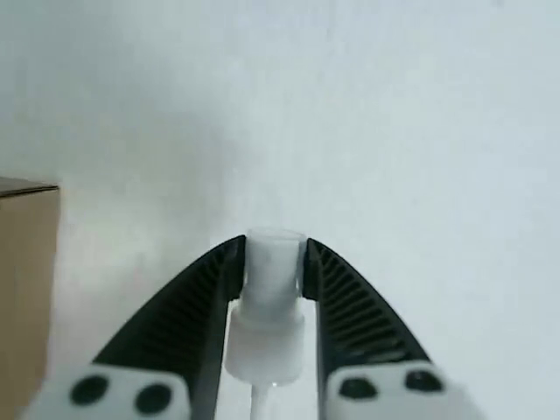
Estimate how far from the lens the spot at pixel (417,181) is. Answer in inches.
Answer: 6.9 in
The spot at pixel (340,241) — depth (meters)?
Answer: 0.175 m
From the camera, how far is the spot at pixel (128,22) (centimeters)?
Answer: 15.3 cm
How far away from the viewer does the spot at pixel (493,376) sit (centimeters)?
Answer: 19.4 cm
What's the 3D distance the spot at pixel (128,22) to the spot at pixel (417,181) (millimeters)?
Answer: 135 mm
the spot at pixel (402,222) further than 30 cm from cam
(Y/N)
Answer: N
